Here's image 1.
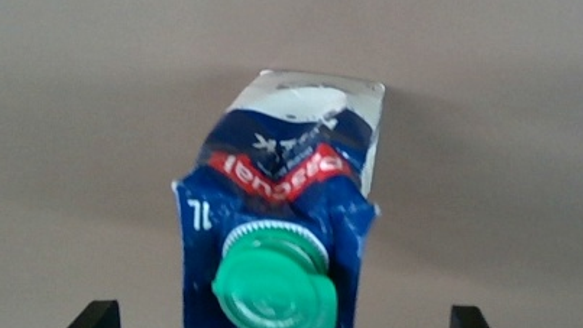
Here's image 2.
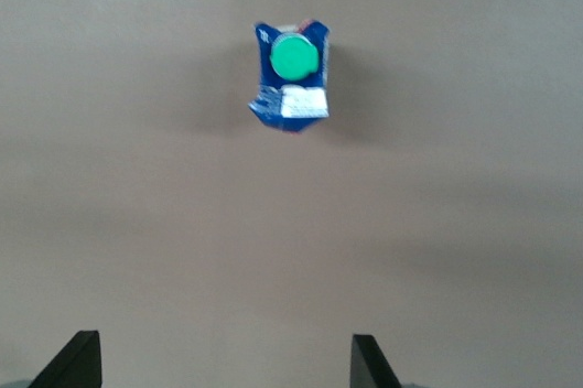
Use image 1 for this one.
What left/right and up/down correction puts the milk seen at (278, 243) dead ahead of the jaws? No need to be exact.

3 millimeters left / 26 millimeters up

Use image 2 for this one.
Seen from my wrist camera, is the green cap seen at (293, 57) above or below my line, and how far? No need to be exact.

139 millimeters up

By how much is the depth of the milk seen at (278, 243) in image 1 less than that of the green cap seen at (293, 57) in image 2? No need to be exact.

168 millimeters

